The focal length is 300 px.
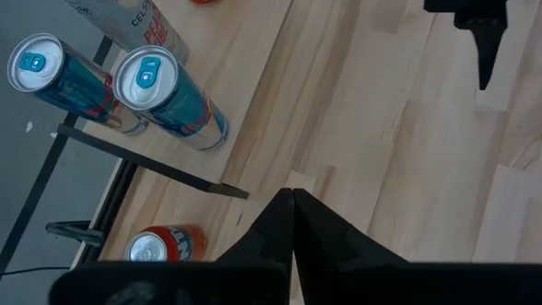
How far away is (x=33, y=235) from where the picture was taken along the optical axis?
1.44 meters

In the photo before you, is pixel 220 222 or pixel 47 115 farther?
pixel 47 115

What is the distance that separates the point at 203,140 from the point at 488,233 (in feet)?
1.31

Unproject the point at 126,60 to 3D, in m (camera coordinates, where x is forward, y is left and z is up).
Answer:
(0.221, 0.108, 0.069)

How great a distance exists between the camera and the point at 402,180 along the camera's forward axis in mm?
438

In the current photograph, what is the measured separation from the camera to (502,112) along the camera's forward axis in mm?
435

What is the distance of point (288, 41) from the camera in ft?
1.68

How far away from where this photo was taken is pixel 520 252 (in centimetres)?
39.6

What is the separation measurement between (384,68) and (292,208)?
0.45 meters

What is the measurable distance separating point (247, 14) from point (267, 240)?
0.36 metres

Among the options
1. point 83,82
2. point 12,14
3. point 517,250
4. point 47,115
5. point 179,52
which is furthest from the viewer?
point 12,14

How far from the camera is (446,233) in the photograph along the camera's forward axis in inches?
16.31

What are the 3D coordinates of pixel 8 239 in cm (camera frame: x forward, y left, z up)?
(146.2, 131.3, -43.4)

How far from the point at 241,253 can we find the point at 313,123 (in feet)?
1.40

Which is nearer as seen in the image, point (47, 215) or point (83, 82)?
point (83, 82)

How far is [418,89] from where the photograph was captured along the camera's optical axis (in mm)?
461

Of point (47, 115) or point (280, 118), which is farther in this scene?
point (47, 115)

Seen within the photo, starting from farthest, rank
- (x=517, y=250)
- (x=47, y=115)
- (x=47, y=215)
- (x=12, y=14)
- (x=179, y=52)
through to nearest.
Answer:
(x=12, y=14), (x=47, y=115), (x=47, y=215), (x=517, y=250), (x=179, y=52)

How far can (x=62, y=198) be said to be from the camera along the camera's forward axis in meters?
1.46

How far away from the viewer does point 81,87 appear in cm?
25.4

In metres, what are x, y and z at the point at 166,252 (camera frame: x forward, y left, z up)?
(0.346, 0.122, -0.117)

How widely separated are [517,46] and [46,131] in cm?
192.4

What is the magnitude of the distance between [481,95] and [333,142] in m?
0.23
